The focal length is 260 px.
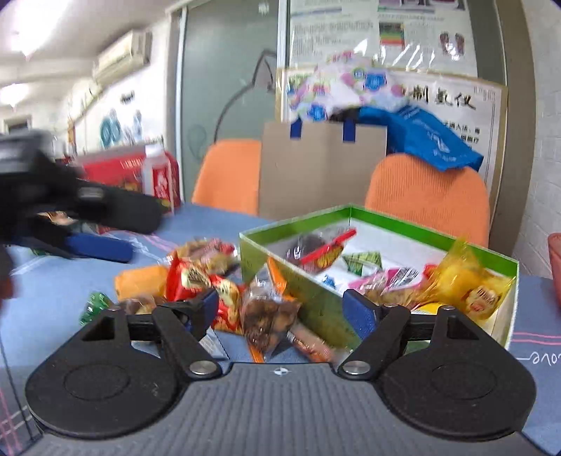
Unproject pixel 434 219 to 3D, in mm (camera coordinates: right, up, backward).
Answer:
(379, 20, -575)

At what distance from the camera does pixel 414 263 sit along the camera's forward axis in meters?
0.328

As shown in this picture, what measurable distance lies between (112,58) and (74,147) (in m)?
1.614

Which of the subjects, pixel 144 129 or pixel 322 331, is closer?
pixel 322 331

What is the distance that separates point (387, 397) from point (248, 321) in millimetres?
173

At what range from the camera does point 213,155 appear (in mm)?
1039

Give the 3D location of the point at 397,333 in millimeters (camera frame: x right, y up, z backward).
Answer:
(35, -32, -70)

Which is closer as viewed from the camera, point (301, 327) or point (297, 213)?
point (301, 327)

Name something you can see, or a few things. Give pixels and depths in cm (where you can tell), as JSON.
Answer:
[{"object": "cardboard bag", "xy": [323, 168], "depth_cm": 78.9}, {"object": "green box", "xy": [274, 259], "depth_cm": 23.6}, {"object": "small green pack", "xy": [363, 261], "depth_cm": 28.1}, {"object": "yellow pack", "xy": [470, 284], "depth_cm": 17.9}, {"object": "brown clear packet", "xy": [266, 315]}]

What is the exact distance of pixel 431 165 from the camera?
1.904 ft

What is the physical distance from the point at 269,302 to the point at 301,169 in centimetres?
66.5

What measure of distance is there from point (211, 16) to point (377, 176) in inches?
49.77

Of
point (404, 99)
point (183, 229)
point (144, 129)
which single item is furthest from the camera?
point (144, 129)

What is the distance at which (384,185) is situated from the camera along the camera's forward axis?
2.075 feet

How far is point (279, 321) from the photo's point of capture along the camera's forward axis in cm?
21.0

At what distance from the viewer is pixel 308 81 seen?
33.81 inches

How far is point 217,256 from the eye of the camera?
1.000ft

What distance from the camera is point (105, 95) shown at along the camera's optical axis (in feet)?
5.583
